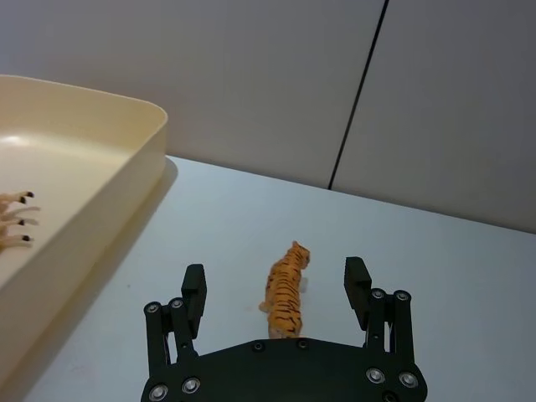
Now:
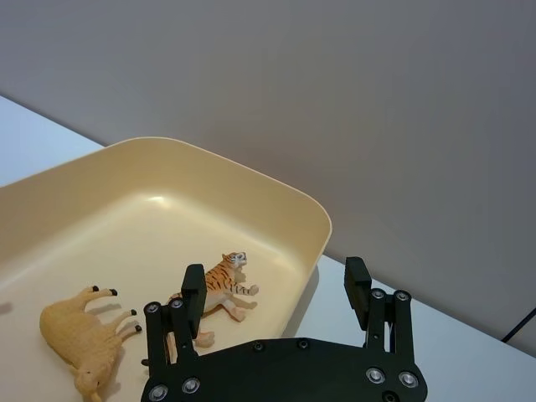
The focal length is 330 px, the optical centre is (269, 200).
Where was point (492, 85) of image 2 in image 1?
out of view
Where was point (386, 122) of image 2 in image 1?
[192, 25]
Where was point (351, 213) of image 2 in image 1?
[193, 114]
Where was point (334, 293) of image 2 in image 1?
[191, 178]
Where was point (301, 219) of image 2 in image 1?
[148, 122]
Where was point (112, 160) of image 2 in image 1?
out of view
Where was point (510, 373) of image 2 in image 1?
[328, 202]
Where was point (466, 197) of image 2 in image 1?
[268, 76]
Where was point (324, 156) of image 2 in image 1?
[155, 66]
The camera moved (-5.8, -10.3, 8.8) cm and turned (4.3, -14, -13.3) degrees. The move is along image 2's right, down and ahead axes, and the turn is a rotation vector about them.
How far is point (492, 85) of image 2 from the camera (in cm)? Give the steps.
Match in image 1: out of view, so can't triangulate
Depth by eye ≈ 25.7 cm
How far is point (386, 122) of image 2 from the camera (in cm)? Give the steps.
Match in image 1: (192, 25)
Lens distortion: small
Without the rotation = (192, 25) rotated by (-4.3, 14, 13.3) degrees = (312, 54)
Parallax in x = 312 - 386 = -74 px
Pixels from centre = 312 - 269 = 43 px
Depth = (focal length * move right - pixels from centre * move ahead) / parallax = (330 * (-5.8) - 43 * 8.8) / (-74) = (-1914 - 378.4) / (-74) = -2292.4 / (-74) = 31.0 cm
